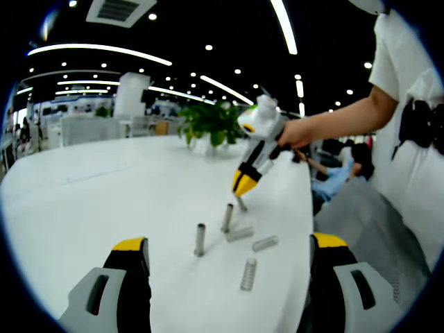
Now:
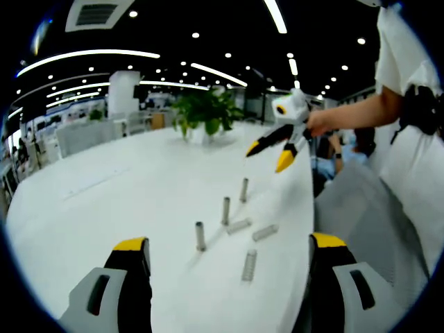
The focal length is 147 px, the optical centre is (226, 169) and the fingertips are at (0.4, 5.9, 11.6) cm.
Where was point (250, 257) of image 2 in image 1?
[250, 266]
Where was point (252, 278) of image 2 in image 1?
[251, 287]
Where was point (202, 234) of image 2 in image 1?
[203, 237]
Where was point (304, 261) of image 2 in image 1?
[304, 271]
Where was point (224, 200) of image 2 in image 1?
[227, 206]
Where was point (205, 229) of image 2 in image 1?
[206, 233]
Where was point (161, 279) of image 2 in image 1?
[160, 280]
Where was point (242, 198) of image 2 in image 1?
[244, 208]
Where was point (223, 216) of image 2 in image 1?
[224, 222]
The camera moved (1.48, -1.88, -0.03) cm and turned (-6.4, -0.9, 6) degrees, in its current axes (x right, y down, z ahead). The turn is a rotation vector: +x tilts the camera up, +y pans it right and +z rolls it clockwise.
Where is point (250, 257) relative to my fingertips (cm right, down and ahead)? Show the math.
Match in image 1: (250, 266)
Lens distortion: too large to triangulate
Depth by eye ≈ 20.1 cm
Right of the camera ≈ 3.8 cm
Down from the camera ≈ 13.9 cm
Offset = (right, down, depth) - fingertips = (3.8, 13.9, 20.1) - (0.4, 5.9, 11.6) = (3.4, 8.0, 8.5) cm
Between the fingers? no
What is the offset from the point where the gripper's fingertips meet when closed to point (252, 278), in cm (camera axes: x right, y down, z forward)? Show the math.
Match in image 1: (251, 287)
Lens distortion: too large to triangulate
Depth by eye ≈ 16.6 cm
Right of the camera ≈ 3.7 cm
Down from the camera ≈ 15.4 cm
Offset = (right, down, depth) - fingertips = (3.7, 15.4, 16.6) - (0.4, 5.9, 11.6) = (3.3, 9.5, 5.0) cm
Between the fingers? no
